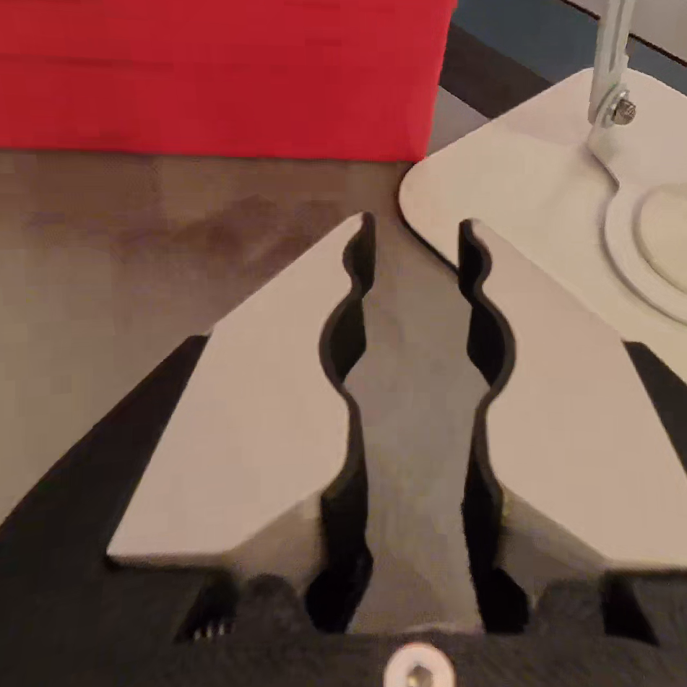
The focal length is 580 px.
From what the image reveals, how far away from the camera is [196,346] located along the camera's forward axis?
3.82 inches

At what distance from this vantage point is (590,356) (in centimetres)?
8.7

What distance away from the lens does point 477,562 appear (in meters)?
0.170

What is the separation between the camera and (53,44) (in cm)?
21.7

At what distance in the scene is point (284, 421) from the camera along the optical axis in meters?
0.082

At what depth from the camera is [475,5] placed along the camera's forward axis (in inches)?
12.77

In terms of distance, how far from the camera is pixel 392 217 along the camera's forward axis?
0.799 feet

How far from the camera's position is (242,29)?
7.87 inches
